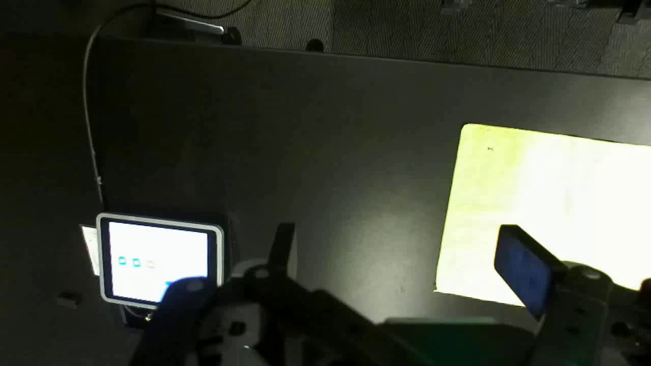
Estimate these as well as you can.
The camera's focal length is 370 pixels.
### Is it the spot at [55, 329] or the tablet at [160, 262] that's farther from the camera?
The more distant is the spot at [55, 329].

